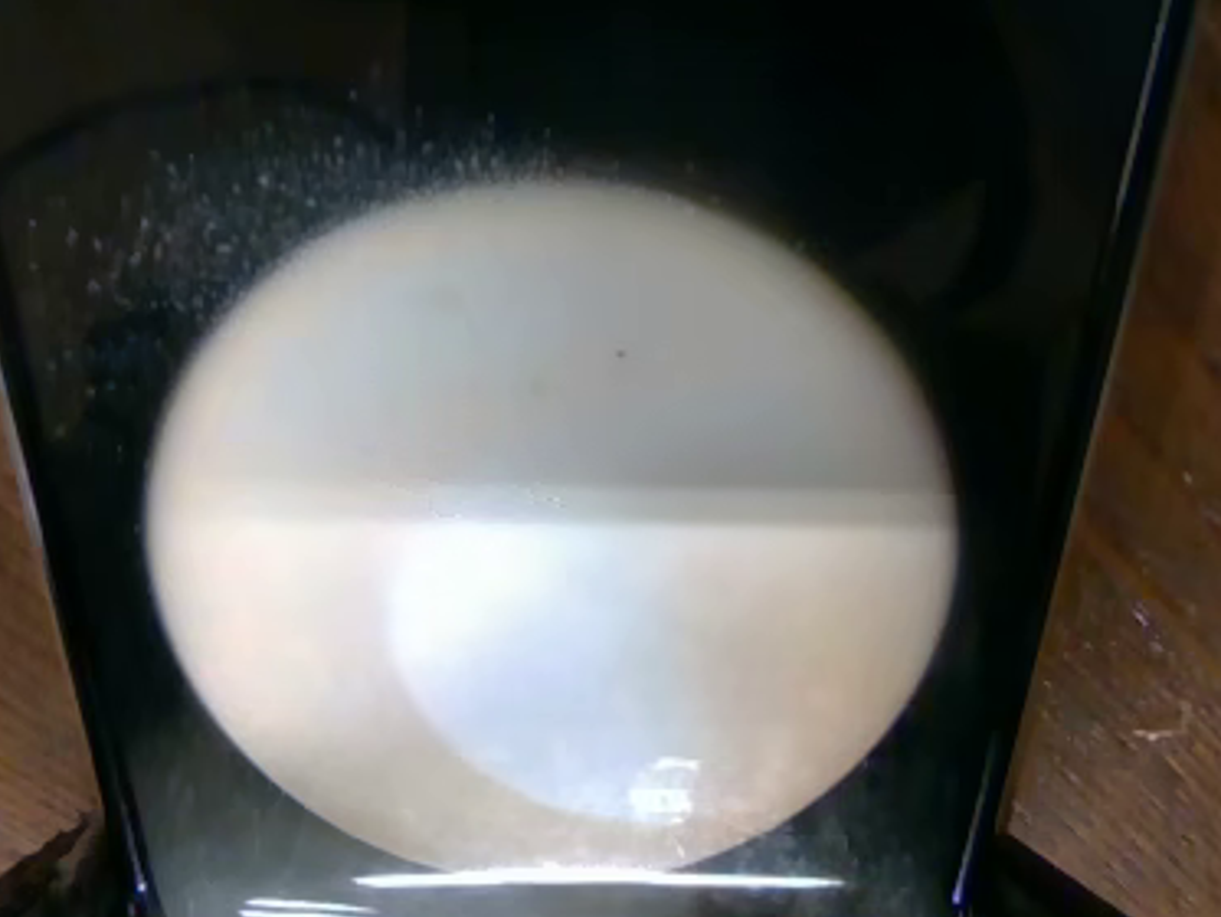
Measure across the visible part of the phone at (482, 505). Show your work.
Real size ≈ 7.7 cm
Edges: (31, 505), (1072, 505)
Size in pixels = 1072 − 31 = 1041 px
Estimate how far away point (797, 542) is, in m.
0.075
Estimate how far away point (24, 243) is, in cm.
7.0
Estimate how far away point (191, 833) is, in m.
0.089
